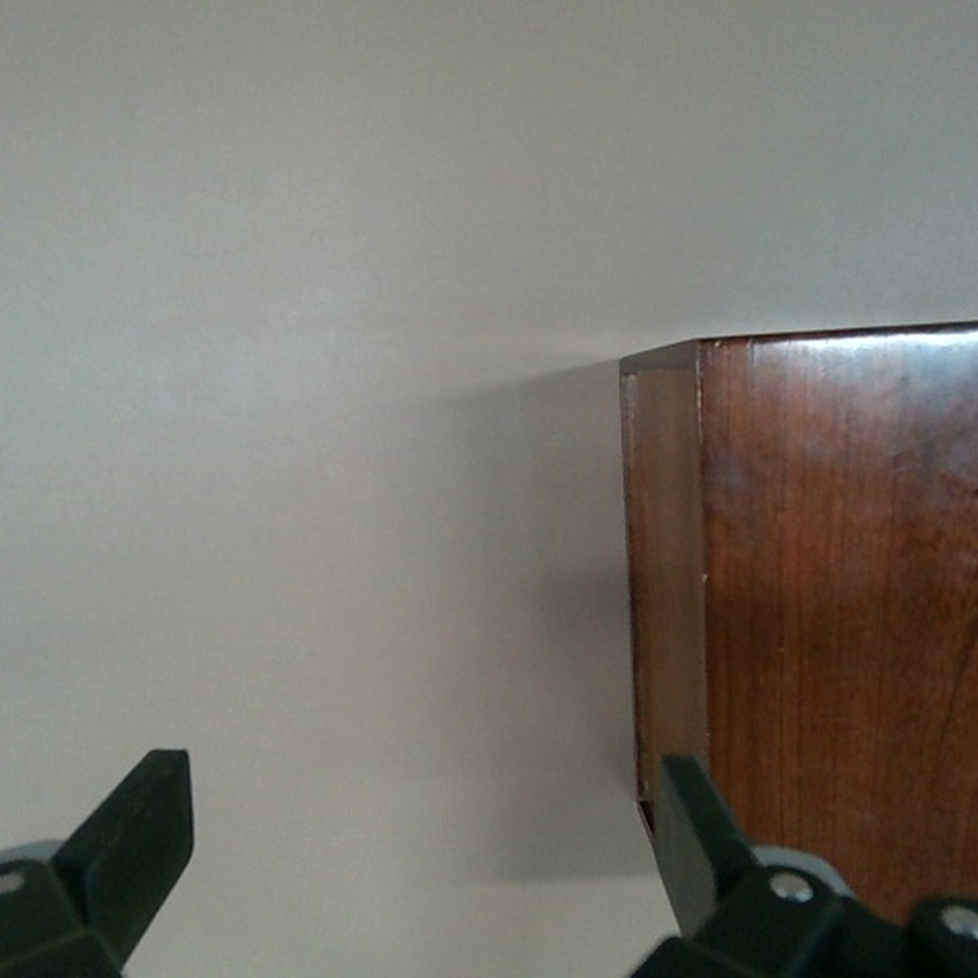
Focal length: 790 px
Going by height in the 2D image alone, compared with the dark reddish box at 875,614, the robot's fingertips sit lower.
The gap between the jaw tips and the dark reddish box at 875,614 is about 300 mm.
